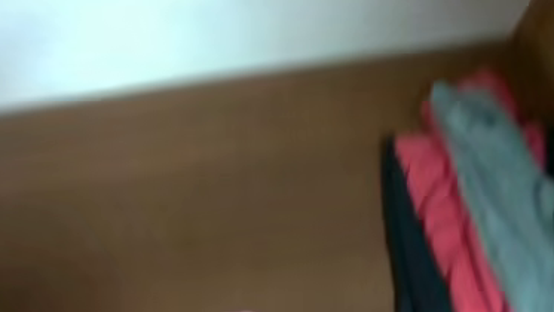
In this image, the depth of pixel x=372, y=109 is roughly 72.1 centimeters.
The range from the camera to pixel x=118, y=73 is 70.0 centimeters.
The distance from the camera to pixel x=225, y=187 is 64.6 centimeters.
From the viewpoint of this photo, pixel x=441, y=263 is 57.4 centimeters away.
From where the picture was taken, pixel x=278, y=222 is about 62.0 centimeters away.
Pixel x=505, y=8 sits 75.6 centimeters from the camera.
Relative to the camera, pixel x=173, y=171 sits at a depth of 65.8 centimeters.
